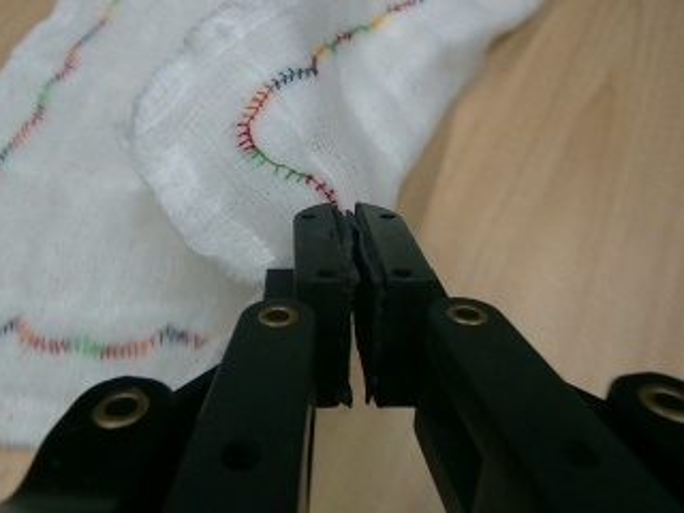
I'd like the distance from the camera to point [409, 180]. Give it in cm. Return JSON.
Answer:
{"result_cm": 16.9}
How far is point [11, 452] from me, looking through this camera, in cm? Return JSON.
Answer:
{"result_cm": 13.1}
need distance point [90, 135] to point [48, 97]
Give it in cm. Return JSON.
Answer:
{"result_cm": 3.3}
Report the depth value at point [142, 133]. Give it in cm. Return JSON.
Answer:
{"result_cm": 12.0}
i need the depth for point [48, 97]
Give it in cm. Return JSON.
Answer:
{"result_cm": 19.0}
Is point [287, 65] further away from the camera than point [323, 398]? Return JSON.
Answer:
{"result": true}
